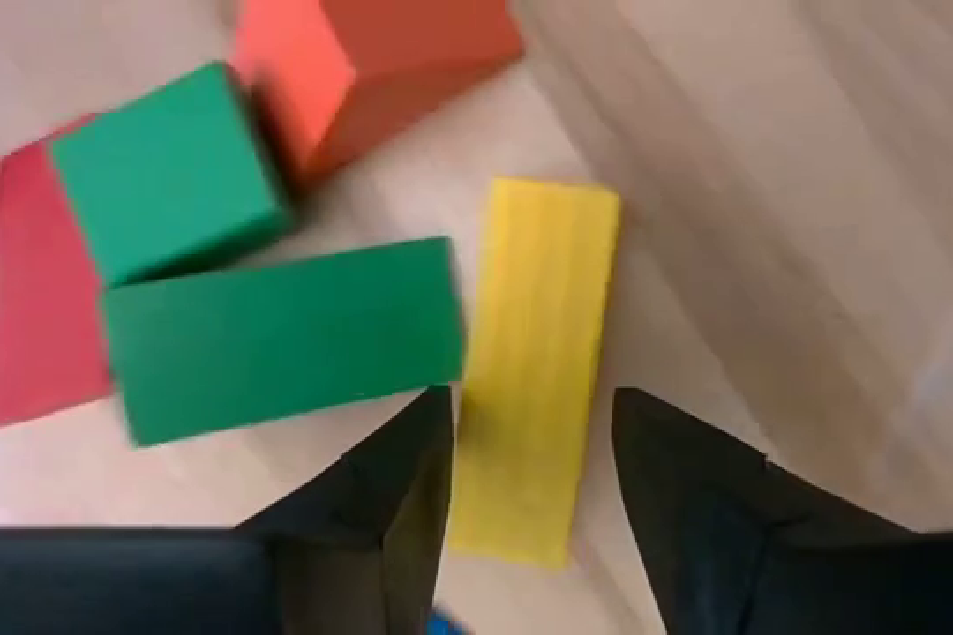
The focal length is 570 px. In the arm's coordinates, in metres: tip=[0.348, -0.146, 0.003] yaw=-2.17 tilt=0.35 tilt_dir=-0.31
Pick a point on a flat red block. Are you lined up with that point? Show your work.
Flat red block: at (37, 302)
Going straight down, the gripper lands at: (533, 420)
Gap right in the image: about -0.093 m
Gap up in the image: about 0.023 m
Image right, in the arm's axes = (cos(yaw), sin(yaw)) = (cos(-2.17), sin(-2.17)) = (-0.564, -0.826)
Image up, in the arm's axes = (-sin(yaw), cos(yaw)) = (0.826, -0.564)
Move = gap right * image right + gap up * image up = -0.093 * (-0.564, -0.826) + 0.023 * (0.826, -0.564) = (0.071, 0.064) m
Goal = tip + move = (0.348, -0.146) + (0.071, 0.064) = (0.419, -0.082) m
Length of the move = sqrt(0.071^2 + 0.064^2) = 0.096 m
Lined up (within 0.02 m)? 0.096 >= 0.02, so no
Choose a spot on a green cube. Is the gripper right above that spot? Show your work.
Green cube: at (168, 168)
Going straight down, the gripper lands at: (533, 420)
Gap right in the image: about -0.065 m
Gap up in the image: about 0.047 m
Image right, in the arm's axes = (cos(yaw), sin(yaw)) = (cos(-2.17), sin(-2.17)) = (-0.564, -0.826)
Image up, in the arm's axes = (-sin(yaw), cos(yaw)) = (0.826, -0.564)
Move = gap right * image right + gap up * image up = -0.065 * (-0.564, -0.826) + 0.047 * (0.826, -0.564) = (0.075, 0.027) m
Goal = tip + move = (0.348, -0.146) + (0.075, 0.027) = (0.423, -0.119) m
Length of the move = sqrt(0.075^2 + 0.027^2) = 0.080 m
Lined up (within 0.02 m)? 0.080 >= 0.02, so no
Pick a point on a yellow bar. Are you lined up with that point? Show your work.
Yellow bar: at (528, 360)
Going straight down, the gripper lands at: (533, 420)
Gap right in the image: about -0.001 m
Gap up in the image: about 0.012 m
Image right, in the arm's axes = (cos(yaw), sin(yaw)) = (cos(-2.17), sin(-2.17)) = (-0.564, -0.826)
Image up, in the arm's axes = (-sin(yaw), cos(yaw)) = (0.826, -0.564)
Move = gap right * image right + gap up * image up = -0.001 * (-0.564, -0.826) + 0.012 * (0.826, -0.564) = (0.010, -0.006) m
Goal = tip + move = (0.348, -0.146) + (0.010, -0.006) = (0.358, -0.152) m
Length of the move = sqrt(0.010^2 + (-0.006)^2) = 0.012 m
Lined up (within 0.02 m)? 0.012 < 0.02, so yes
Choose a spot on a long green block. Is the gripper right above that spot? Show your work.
Long green block: at (281, 336)
Going straight down, the gripper lands at: (533, 420)
Gap right in the image: about -0.047 m
Gap up in the image: about 0.017 m
Image right, in the arm's axes = (cos(yaw), sin(yaw)) = (cos(-2.17), sin(-2.17)) = (-0.564, -0.826)
Image up, in the arm's axes = (-sin(yaw), cos(yaw)) = (0.826, -0.564)
Move = gap right * image right + gap up * image up = -0.047 * (-0.564, -0.826) + 0.017 * (0.826, -0.564) = (0.041, 0.029) m
Goal = tip + move = (0.348, -0.146) + (0.041, 0.029) = (0.389, -0.117) m
Length of the move = sqrt(0.041^2 + 0.029^2) = 0.050 m
Lined up (within 0.02 m)? 0.050 >= 0.02, so no
